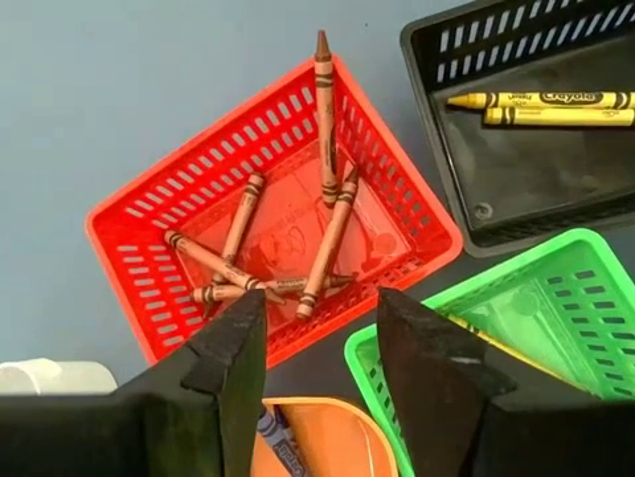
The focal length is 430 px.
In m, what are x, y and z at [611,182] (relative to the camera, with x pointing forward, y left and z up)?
(0.228, -0.148, 0.028)

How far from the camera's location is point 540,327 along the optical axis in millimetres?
226

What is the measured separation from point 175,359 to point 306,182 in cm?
19.5

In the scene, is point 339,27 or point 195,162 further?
point 339,27

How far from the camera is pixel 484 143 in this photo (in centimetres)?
23.9

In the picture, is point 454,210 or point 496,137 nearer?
point 454,210

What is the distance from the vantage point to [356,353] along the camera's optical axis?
18.7 centimetres

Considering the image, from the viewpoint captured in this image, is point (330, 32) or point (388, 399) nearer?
point (388, 399)

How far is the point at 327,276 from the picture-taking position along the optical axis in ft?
0.77

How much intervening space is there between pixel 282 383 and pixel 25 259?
197 mm

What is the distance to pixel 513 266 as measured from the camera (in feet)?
0.59

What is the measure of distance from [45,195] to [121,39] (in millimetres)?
121

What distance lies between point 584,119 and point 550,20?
52 mm

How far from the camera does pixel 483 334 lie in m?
0.23

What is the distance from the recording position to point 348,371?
240mm

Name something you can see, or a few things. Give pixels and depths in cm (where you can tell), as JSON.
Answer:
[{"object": "red tray", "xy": [132, 252], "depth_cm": 22.6}, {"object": "green tray", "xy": [373, 375]}, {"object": "black tray", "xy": [443, 60], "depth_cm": 22.3}]

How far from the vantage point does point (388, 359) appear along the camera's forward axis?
0.324ft

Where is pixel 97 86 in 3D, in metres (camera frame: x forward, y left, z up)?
(0.287, 0.154, 0.106)
